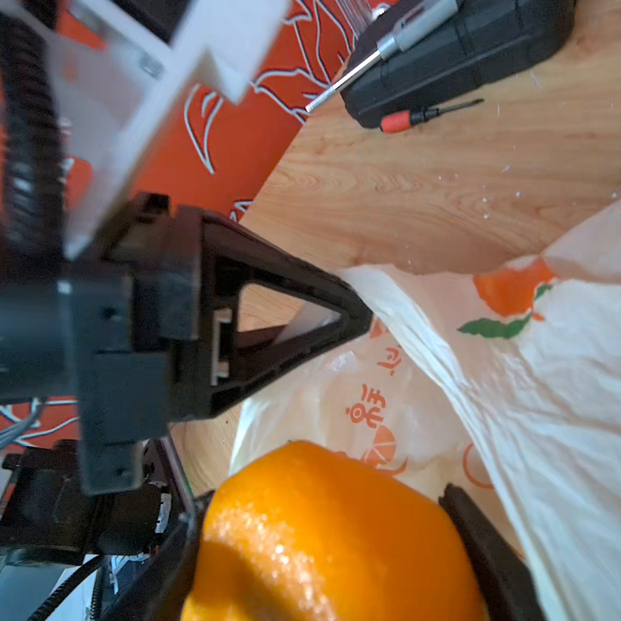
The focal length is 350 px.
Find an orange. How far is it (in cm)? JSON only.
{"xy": [334, 539], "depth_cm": 6.5}
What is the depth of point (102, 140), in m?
0.099
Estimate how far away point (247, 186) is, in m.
0.659
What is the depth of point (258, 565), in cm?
6.6
